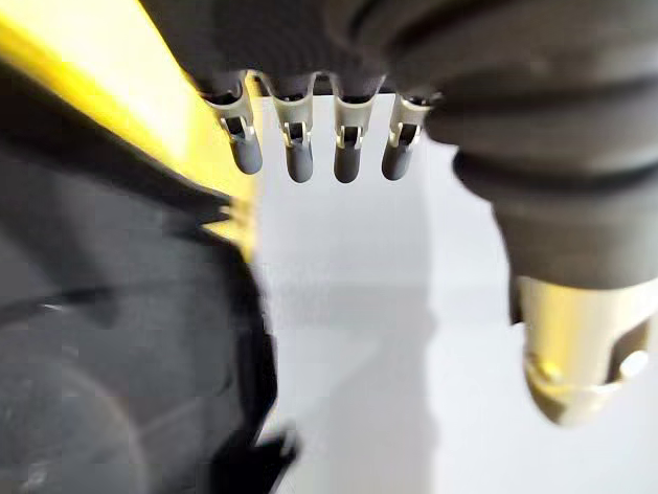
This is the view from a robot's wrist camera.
Q1. how far away is the point at x=426, y=417 from the camera in this shot
Reply in plain English.
A1. The depth is 23.7 inches.

Q2. Depth to the point at x=483, y=399, please. Reply in plain English.
A2. Estimated at 24.2 inches.

Q3. Give the depth of the point at x=136, y=301 relative to the camera. Reply in plain English.
A3. About 5.3 inches.

Q4. Is the point at x=193, y=363 located more distant from the camera compared to the point at x=212, y=154? Return a boolean.
A4. False

Q5. What distance is the point at x=435, y=394 from the camera at? Reply in plain English.
A5. The camera is 24.2 inches from the point at x=435, y=394.

